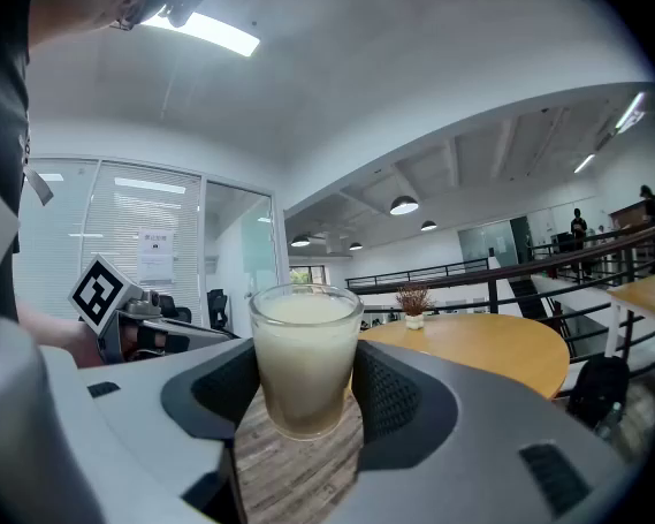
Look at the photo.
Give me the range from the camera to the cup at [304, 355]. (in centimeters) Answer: about 6.9 cm
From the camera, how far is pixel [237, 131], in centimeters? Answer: about 194.1 cm
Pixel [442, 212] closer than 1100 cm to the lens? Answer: yes
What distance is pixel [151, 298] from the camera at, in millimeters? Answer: about 157 mm
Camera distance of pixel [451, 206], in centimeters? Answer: about 560.5 cm
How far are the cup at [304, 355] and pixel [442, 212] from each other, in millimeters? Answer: about 7444 mm
